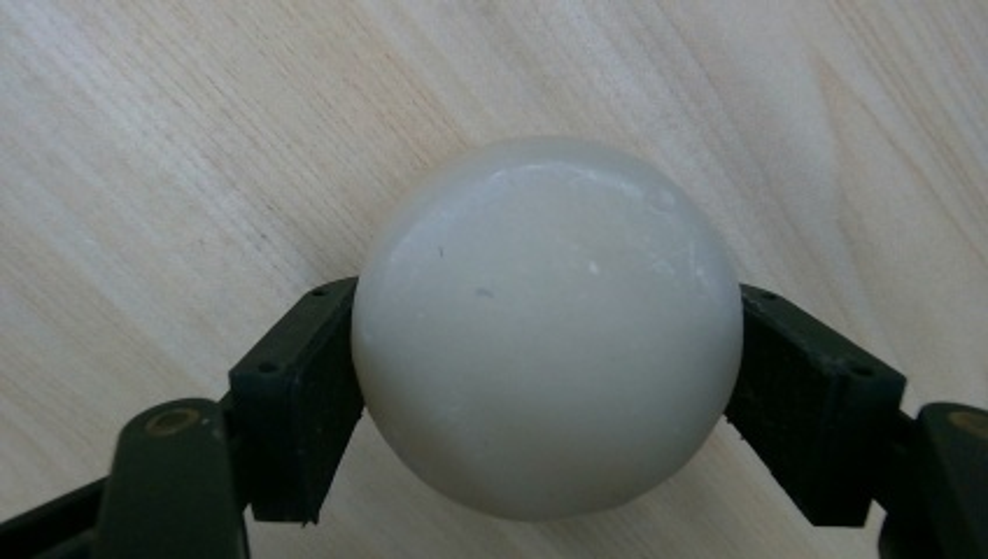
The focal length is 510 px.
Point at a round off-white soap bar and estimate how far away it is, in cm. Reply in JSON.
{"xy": [546, 308], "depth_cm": 7.3}
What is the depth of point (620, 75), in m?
0.11
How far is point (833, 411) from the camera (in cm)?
6.7
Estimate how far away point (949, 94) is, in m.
0.12
